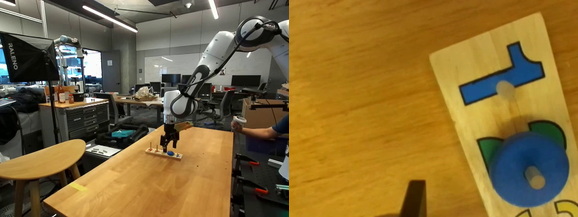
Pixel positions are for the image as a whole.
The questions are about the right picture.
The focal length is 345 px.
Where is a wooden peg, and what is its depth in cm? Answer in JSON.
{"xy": [534, 177], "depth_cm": 15.2}
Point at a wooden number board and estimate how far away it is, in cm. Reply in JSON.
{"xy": [476, 119], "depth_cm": 16.3}
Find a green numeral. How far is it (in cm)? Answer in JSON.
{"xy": [549, 133], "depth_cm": 16.7}
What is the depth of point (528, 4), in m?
0.154
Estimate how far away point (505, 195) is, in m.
0.161
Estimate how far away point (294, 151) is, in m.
0.171
